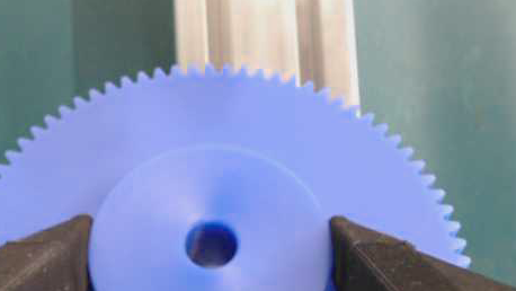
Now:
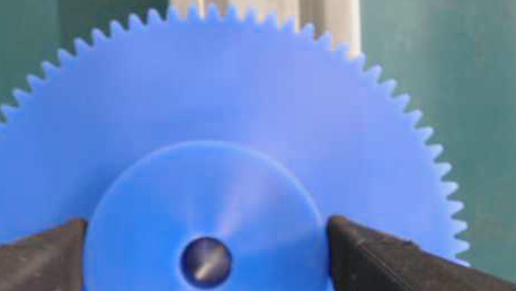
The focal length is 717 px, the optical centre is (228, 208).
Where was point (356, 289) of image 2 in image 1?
on the gripper
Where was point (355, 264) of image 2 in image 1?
on the gripper
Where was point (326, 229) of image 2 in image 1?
moved
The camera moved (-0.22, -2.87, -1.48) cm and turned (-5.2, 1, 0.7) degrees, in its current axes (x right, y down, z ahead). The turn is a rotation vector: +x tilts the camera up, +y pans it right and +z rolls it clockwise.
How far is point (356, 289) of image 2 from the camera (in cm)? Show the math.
Same point in image 1: it moves with the camera, so can't triangulate
Depth: about 14.1 cm
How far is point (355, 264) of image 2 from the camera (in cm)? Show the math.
Same point in image 1: it moves with the camera, so can't triangulate
Depth: about 14.0 cm
